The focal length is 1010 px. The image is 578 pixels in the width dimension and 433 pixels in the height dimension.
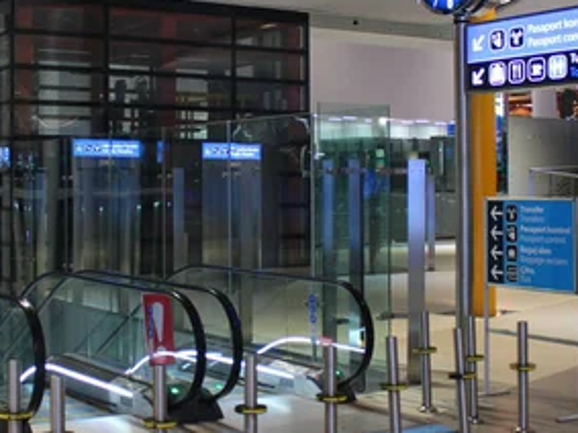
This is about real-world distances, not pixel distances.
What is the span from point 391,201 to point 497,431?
7.02ft

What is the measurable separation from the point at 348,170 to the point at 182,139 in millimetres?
3242

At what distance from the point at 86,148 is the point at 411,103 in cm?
1365

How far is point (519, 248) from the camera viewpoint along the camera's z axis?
290 inches

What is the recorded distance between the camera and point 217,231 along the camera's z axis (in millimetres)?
9855

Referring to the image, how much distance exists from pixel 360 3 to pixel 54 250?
6.71 meters

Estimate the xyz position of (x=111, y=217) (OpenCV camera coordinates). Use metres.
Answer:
(-2.09, 0.02, 11.80)

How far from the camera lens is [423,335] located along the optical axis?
711 centimetres

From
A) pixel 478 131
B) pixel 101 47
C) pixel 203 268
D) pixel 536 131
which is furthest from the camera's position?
pixel 536 131

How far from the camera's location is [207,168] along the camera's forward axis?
10.0m

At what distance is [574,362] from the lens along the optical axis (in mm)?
9218

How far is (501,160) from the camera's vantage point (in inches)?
1042

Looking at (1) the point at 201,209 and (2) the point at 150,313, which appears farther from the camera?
(1) the point at 201,209

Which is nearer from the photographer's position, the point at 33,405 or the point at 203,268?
the point at 33,405

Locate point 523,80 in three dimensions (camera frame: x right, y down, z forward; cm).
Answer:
(157, -92, 697)

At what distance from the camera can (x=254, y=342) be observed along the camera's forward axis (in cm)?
878

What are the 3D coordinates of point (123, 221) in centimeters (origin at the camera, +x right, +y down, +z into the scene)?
(-192, 6, 1168)

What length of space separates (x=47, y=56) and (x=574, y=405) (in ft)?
27.5

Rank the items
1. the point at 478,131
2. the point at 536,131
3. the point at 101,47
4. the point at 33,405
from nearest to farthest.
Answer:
the point at 33,405
the point at 478,131
the point at 101,47
the point at 536,131

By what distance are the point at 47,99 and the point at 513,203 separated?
7.41 metres

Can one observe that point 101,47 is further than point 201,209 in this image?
Yes

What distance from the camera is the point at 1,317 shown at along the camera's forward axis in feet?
23.4

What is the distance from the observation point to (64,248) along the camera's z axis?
41.3ft
